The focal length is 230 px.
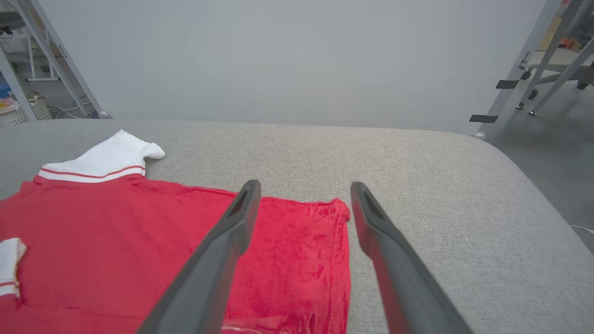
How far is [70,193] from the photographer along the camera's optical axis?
11.53 inches

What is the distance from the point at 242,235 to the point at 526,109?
73.62 inches

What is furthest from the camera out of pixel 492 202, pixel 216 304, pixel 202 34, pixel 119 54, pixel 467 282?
pixel 119 54

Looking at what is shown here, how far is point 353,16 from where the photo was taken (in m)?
0.473

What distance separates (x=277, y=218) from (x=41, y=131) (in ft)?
1.806

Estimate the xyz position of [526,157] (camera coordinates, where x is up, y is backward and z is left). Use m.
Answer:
(0.045, -0.990, -1.057)

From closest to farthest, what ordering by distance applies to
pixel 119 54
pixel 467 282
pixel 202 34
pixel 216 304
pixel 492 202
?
pixel 216 304, pixel 467 282, pixel 492 202, pixel 202 34, pixel 119 54

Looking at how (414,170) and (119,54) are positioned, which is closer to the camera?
(414,170)

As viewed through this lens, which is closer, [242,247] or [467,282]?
[242,247]

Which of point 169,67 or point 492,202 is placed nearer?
point 492,202

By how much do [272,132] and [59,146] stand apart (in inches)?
14.82

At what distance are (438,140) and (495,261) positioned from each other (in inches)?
8.98

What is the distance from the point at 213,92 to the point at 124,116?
0.373 metres

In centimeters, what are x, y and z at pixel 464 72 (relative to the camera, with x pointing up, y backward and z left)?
(22.0, -51.2, -39.2)

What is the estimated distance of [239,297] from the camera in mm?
192

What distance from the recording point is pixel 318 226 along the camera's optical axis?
0.234 meters

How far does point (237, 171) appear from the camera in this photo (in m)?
0.317

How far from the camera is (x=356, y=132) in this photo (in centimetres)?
41.5

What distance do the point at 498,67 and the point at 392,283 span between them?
65.9cm

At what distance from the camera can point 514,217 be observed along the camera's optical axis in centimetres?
25.8

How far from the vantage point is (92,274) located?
21.4 centimetres

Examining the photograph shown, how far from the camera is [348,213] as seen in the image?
25.0 cm

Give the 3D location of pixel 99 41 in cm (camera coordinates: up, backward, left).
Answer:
(34.4, -59.4, 53.4)
